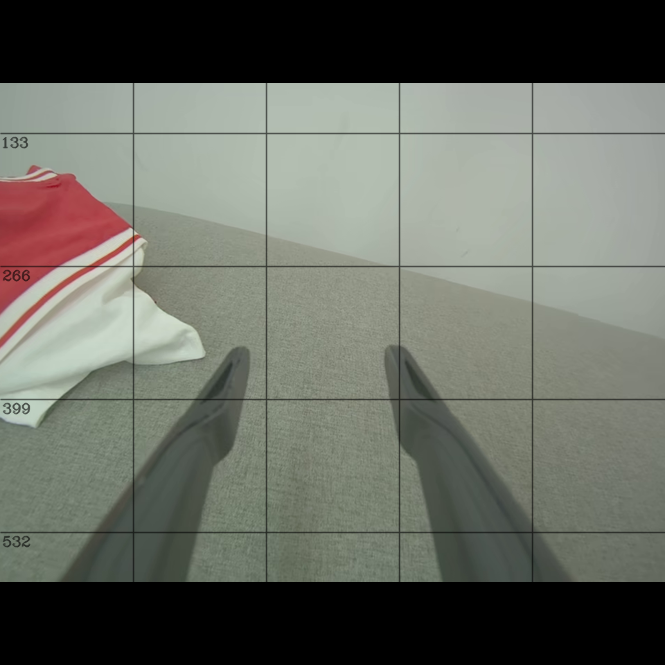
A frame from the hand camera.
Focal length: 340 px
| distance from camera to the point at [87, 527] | 13.8 centimetres |
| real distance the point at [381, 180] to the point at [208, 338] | 44.3 centimetres |
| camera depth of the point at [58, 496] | 14.3 centimetres |
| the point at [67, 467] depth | 15.3 centimetres |
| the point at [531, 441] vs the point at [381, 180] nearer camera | The point at [531, 441] |
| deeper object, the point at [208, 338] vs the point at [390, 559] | The point at [208, 338] |
